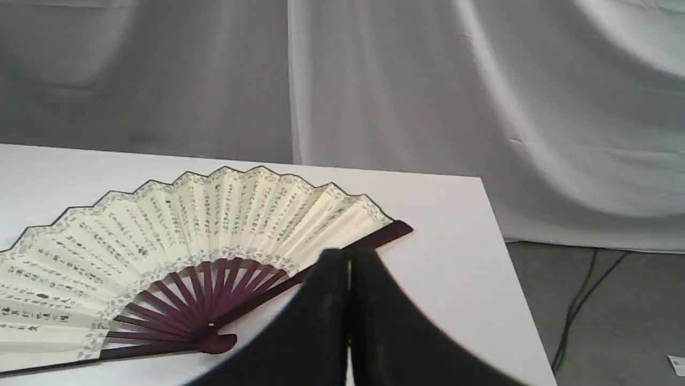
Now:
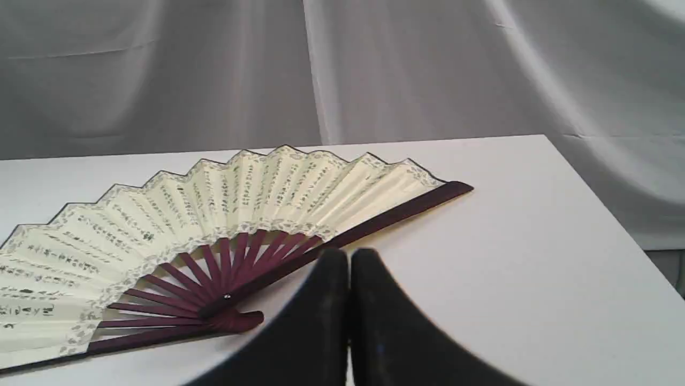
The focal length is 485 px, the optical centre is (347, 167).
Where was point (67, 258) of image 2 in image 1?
[74, 266]
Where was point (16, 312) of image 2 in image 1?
[37, 316]
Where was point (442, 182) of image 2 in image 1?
[390, 220]
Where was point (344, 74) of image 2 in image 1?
[318, 63]
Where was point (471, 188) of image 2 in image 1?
[411, 230]
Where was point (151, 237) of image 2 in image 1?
[145, 252]
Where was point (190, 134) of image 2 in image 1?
[164, 98]
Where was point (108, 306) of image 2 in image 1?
[114, 319]
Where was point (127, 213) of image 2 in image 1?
[122, 223]
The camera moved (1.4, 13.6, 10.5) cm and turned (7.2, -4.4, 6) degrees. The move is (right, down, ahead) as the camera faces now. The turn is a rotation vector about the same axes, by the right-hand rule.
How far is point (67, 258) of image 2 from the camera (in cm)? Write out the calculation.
In image 1: (74, 266)
Lens distortion: small
With the camera's turn undone = (74, 266) rotated by (-7.2, 4.4, -6) degrees = (127, 353)
Parallax in y = 353 - 258 = 95 px
Pixels from centre = 353 - 167 = 186 px
Depth = (focal length · move down - pixels from centre · move ahead) / parallax = (485 · 13.6 - 186 · 10.5) / 95 = (6596 - 1953) / 95 = 4643 / 95 = 48.9 cm
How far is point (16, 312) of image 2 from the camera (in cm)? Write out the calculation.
In image 1: (37, 316)
Lens distortion: small
With the camera's turn undone = (37, 316) rotated by (-7.2, 4.4, -6) degrees = (93, 408)
Parallax in y = 408 - 312 = 96 px
Pixels from centre = 408 - 167 = 241 px
Depth = (focal length · move down - pixels from centre · move ahead) / parallax = (485 · 13.6 - 241 · 10.5) / 96 = (6596 - 2530.5) / 96 = 4065.5 / 96 = 42.3 cm
